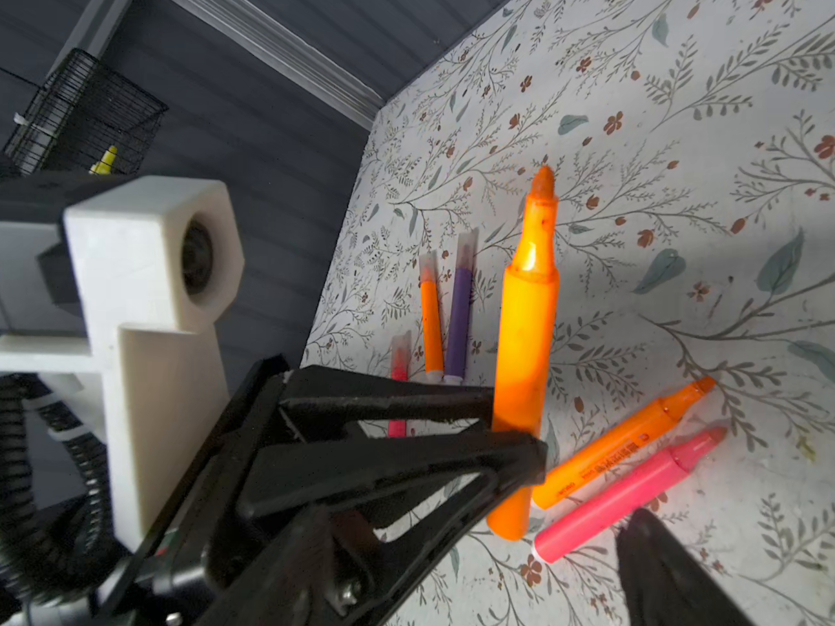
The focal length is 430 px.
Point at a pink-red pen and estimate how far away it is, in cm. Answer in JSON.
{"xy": [673, 462], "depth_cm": 20.4}
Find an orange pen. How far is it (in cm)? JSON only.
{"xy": [530, 279], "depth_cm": 11.1}
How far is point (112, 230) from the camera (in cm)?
9.1
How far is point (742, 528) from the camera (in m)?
0.186
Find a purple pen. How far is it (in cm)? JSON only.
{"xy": [466, 252], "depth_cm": 40.2}
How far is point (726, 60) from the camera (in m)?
0.268
